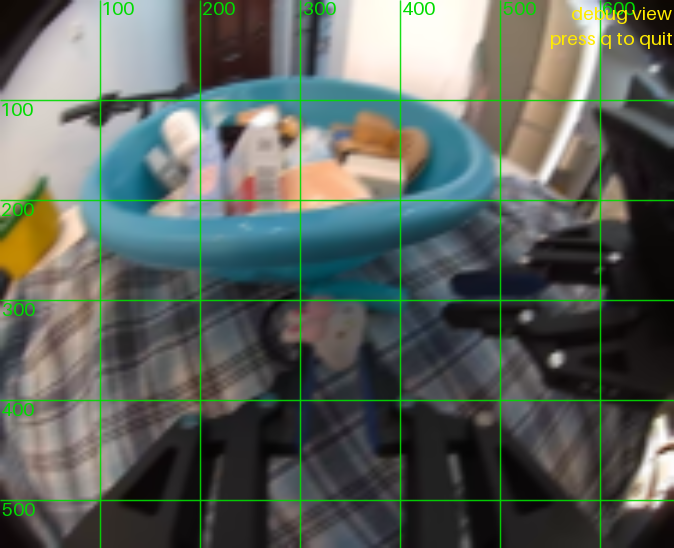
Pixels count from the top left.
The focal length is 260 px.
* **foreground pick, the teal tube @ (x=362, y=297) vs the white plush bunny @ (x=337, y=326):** white plush bunny
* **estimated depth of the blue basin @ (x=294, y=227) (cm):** 8.0
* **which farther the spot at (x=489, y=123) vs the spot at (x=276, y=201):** spot at (x=489, y=123)
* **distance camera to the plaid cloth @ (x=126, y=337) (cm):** 12.9
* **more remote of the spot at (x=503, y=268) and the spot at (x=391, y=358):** spot at (x=391, y=358)
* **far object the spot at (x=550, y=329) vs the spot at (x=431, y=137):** spot at (x=431, y=137)
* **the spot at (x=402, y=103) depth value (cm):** 24.4
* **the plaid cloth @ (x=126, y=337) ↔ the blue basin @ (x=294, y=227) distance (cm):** 14.8
